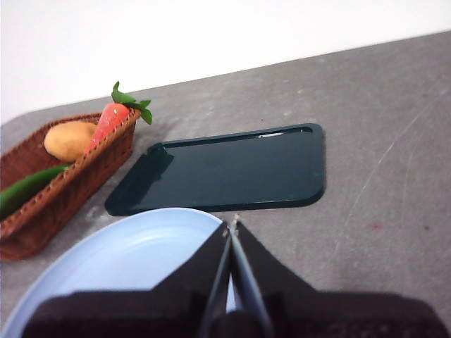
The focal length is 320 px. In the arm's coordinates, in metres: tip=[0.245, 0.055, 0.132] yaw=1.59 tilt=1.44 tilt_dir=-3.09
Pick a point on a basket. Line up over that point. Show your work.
Basket: at (42, 205)
Spot straight below the gripper: below the image
Offset right in the image ~ -0.214 m
Offset up in the image ~ 0.168 m
Image right, in the arm's axes = (cos(yaw), sin(yaw)) = (cos(1.59), sin(1.59)) = (-0.019, 1.000)
Image up, in the arm's axes = (-sin(yaw), cos(yaw)) = (-1.000, -0.019)
Move = offset right * image right + offset up * image up = -0.214 * (-0.019, 1.000) + 0.168 * (-1.000, -0.019) = (-0.164, -0.217) m
Target = tip + move = (0.245, 0.055) + (-0.164, -0.217) = (0.081, -0.162) m
Length of the move = sqrt((-0.164)**2 + (-0.217)**2) = 0.272 m
Already lined up (within 0.02 m)? 0.272 >= 0.02, so no
